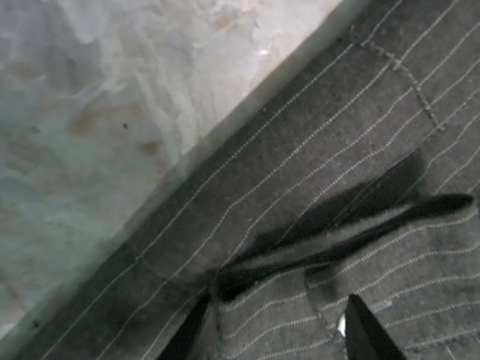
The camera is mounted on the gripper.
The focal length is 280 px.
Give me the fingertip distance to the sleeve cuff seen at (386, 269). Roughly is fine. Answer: 40 millimeters
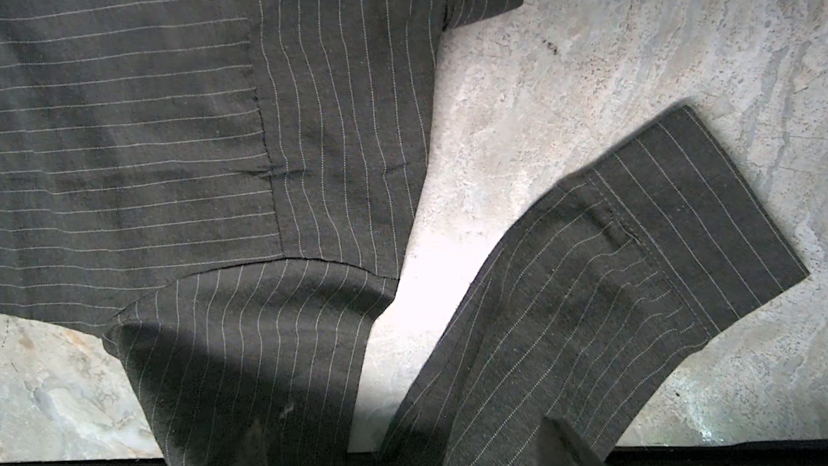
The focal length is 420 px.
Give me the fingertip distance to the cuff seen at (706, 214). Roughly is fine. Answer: 193 millimeters
